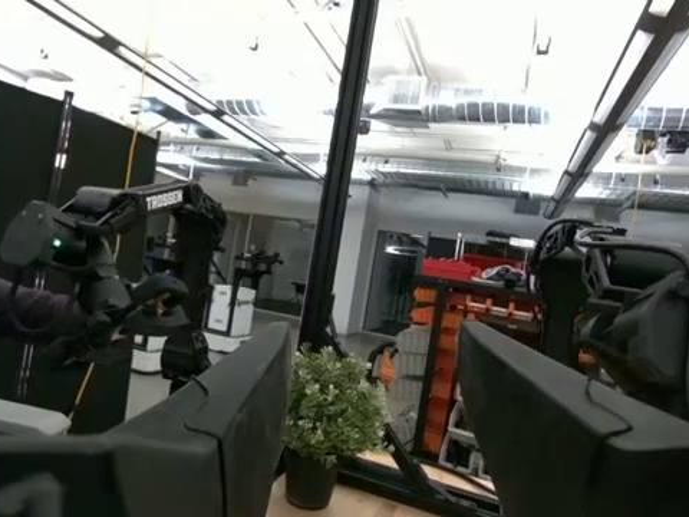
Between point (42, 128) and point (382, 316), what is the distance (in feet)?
13.080

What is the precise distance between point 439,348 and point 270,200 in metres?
3.353

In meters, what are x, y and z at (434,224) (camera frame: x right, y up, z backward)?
(1.038, 0.391, -5.432)

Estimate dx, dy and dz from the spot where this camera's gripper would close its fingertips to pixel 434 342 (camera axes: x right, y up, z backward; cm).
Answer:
(49.5, -45.5, -251.2)

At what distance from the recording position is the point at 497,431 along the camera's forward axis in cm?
8.6

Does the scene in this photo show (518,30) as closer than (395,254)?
Yes

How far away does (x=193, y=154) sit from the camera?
5.496 metres

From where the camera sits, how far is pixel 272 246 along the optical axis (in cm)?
532.4

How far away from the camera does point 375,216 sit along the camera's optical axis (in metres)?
5.532

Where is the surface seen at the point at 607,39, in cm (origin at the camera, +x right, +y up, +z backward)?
(182.6, 152.0, -325.0)

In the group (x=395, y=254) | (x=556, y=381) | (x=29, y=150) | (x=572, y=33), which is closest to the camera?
(x=556, y=381)

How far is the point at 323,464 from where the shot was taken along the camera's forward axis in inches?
22.97

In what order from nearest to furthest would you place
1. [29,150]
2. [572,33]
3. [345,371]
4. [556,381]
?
[556,381] < [345,371] < [29,150] < [572,33]

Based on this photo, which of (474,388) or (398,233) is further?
(398,233)

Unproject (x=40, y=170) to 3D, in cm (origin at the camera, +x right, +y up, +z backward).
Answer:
(-144.6, 42.0, -213.7)

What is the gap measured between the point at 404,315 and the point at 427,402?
2.769 metres

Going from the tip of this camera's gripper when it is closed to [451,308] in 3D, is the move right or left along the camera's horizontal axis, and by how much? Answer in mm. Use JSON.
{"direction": "right", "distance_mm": 580}

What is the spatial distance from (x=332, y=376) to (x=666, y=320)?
0.384 metres

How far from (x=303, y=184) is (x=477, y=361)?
5384 millimetres

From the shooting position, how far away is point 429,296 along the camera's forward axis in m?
2.736

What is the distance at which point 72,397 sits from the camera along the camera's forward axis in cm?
243.9

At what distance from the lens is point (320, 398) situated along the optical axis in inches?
22.78

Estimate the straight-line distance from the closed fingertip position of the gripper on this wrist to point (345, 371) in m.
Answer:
0.529

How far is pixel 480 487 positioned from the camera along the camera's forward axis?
736mm

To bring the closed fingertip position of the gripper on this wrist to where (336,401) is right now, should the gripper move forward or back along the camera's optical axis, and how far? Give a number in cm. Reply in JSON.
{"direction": "forward", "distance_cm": 47.8}

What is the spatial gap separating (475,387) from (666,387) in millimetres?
318

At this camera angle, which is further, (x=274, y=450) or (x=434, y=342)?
(x=434, y=342)
